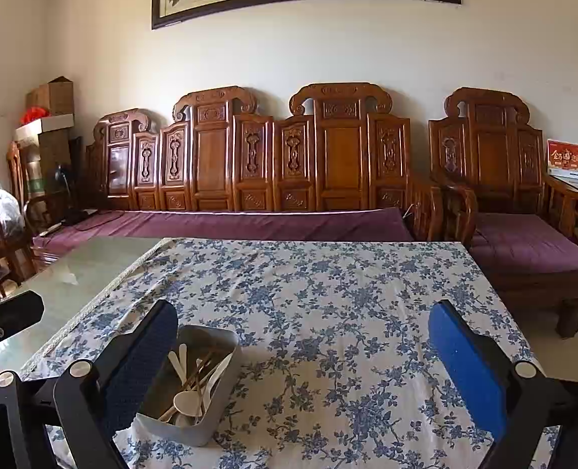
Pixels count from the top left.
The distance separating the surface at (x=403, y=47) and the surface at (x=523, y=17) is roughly eighty-three centimetres.
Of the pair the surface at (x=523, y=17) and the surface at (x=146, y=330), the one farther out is the surface at (x=523, y=17).
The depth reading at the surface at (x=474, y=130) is one hundred thirty-three centimetres.
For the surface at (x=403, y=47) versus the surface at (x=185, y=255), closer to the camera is the surface at (x=185, y=255).
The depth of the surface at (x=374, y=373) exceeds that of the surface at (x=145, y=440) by twelve centimetres.
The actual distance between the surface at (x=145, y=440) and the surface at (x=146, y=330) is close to forty-one centimetres.
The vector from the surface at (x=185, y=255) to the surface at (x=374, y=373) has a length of sixty-five centimetres.
